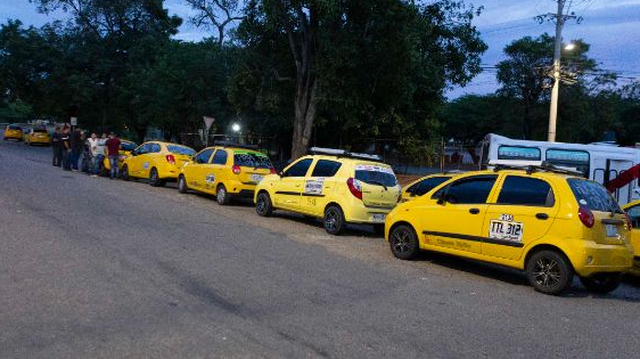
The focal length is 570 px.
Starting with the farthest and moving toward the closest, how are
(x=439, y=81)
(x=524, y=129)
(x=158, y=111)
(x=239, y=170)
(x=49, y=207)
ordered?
(x=524, y=129), (x=158, y=111), (x=439, y=81), (x=239, y=170), (x=49, y=207)

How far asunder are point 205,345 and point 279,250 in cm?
469

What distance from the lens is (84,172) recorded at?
2169cm

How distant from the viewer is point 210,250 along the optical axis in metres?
8.79

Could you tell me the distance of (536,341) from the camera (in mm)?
5645

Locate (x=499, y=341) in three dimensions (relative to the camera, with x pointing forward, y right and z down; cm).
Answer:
(553, 168, 152)

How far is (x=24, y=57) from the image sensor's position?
43.5 metres

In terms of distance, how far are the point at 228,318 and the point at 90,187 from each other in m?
12.1

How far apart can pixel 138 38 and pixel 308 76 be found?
1074 inches

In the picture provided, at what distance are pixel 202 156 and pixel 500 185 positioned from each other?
1012 centimetres

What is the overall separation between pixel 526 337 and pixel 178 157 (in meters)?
14.7

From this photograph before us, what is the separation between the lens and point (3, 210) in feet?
35.8

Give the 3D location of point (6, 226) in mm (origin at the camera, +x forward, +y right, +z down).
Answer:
(9357, -5267, 785)

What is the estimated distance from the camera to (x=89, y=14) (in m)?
43.2

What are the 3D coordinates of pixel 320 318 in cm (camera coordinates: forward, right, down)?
(573, 0, 138)

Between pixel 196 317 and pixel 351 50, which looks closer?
pixel 196 317

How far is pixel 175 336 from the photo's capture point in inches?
193

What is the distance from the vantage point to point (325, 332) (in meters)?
5.30

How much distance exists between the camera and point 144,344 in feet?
15.2

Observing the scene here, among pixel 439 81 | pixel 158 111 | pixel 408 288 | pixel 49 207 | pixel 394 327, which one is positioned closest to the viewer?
pixel 394 327

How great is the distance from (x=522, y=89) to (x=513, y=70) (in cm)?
211

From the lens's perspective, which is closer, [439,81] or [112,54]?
[439,81]

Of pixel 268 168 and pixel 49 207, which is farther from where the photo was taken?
pixel 268 168
